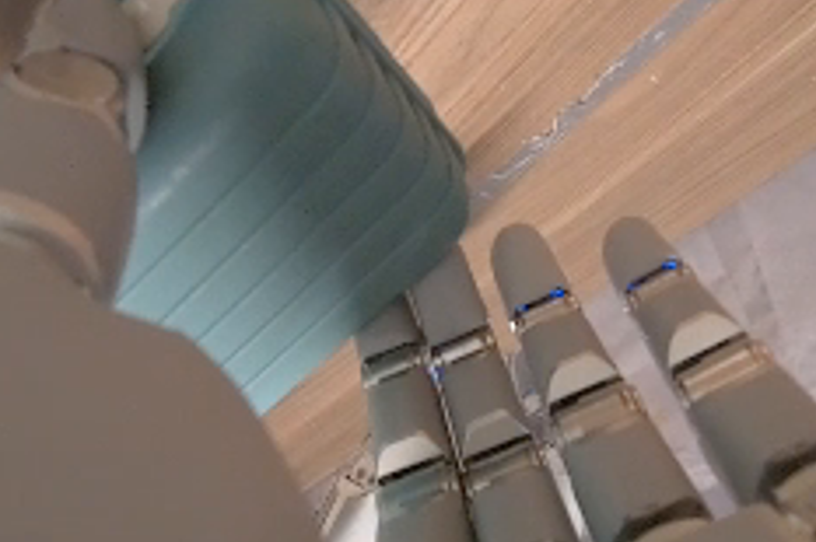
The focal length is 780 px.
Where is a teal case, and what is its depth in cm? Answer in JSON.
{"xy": [299, 166], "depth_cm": 12.1}
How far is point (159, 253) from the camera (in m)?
0.125
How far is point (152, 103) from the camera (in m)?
0.114
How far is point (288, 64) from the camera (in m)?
0.110
